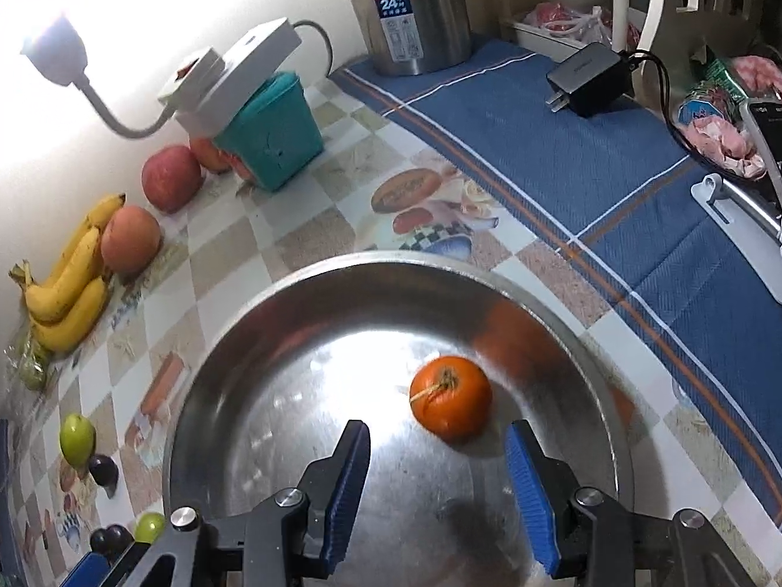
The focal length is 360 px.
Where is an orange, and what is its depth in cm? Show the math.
Pixel: (450, 390)
Opposite edges: (414, 375), (489, 419)
Size in pixels = √((489 − 414)² + (419 − 375)²) = 87 px
Physical size ≈ 3.8 cm
Depth = focal length × physical size / size in pixels = 360 × 3.8 / 87 = 15.7 cm
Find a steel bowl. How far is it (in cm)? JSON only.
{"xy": [249, 345], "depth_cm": 18.9}
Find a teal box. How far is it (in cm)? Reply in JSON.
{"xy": [272, 130], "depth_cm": 23.2}
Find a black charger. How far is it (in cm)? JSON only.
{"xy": [590, 80], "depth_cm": 22.0}
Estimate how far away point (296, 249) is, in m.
0.24
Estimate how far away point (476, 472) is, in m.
0.16
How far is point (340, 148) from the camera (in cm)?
28.4
